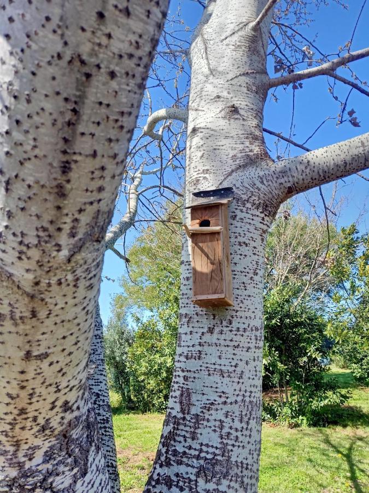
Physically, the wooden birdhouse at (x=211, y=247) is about 0.40 metres in length.
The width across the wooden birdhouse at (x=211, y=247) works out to 0.13 metres.
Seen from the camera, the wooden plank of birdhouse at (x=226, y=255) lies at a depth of 1.70 metres.
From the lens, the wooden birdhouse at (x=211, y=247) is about 1.73 metres away.
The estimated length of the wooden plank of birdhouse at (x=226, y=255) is 0.34 metres.
